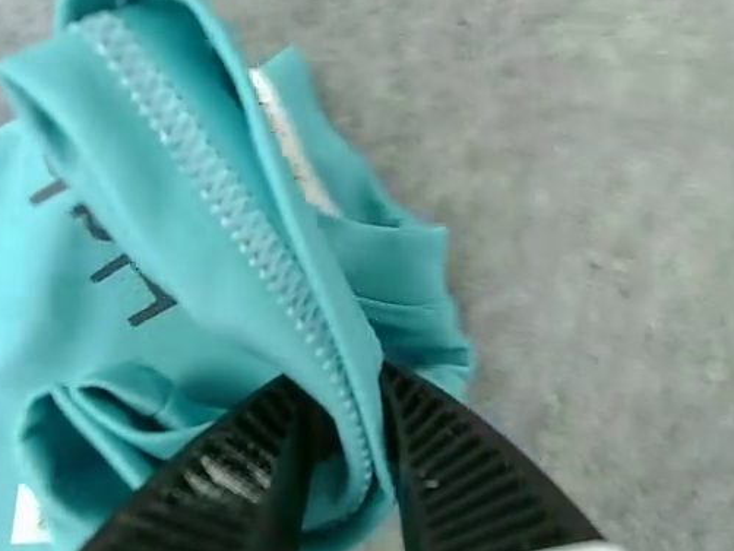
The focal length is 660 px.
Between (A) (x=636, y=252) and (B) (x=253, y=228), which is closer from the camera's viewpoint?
(B) (x=253, y=228)

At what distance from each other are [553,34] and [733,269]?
0.098m

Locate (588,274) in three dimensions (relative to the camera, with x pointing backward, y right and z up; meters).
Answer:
(-0.206, 0.069, 0.000)

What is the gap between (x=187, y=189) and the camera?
0.351 feet

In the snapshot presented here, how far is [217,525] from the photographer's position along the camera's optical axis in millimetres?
86

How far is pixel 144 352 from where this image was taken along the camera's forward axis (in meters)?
0.159

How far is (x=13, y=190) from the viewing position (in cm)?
15.8

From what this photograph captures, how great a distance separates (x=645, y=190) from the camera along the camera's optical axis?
21.1 centimetres

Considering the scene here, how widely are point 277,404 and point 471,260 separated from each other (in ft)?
0.328

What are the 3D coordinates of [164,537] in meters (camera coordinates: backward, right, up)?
(-0.083, -0.025, -0.032)

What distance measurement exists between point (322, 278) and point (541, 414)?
4.51 inches

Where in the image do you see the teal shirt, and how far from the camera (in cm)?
(180, 260), 10.8 cm

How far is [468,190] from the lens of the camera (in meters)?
0.197

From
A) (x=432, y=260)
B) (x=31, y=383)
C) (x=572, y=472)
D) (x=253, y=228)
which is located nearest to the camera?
(x=253, y=228)

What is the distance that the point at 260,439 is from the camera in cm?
10.3

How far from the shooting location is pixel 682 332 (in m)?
0.213

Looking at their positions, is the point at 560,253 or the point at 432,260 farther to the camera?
the point at 560,253
